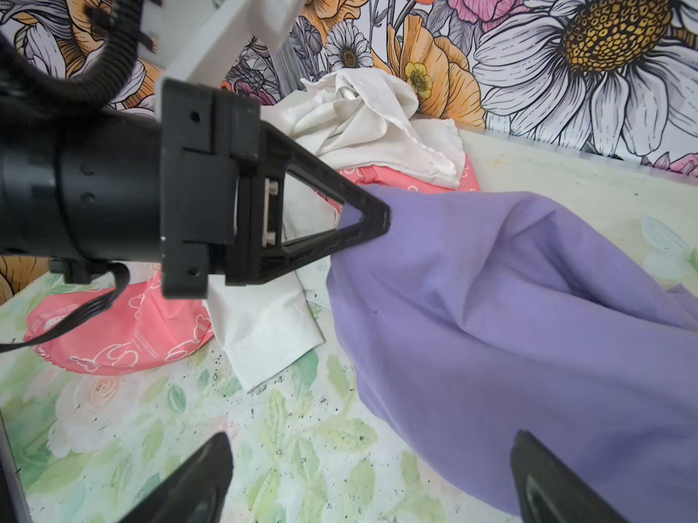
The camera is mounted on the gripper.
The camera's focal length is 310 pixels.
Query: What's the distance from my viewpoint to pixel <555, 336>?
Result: approximately 17.4 cm
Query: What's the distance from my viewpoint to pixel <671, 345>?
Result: approximately 16.8 cm
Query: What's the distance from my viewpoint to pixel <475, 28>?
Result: approximately 45.0 cm
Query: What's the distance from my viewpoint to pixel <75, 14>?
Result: approximately 50.8 cm
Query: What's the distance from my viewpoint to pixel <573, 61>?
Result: approximately 39.2 cm
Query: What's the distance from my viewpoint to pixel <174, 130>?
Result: approximately 9.8 cm
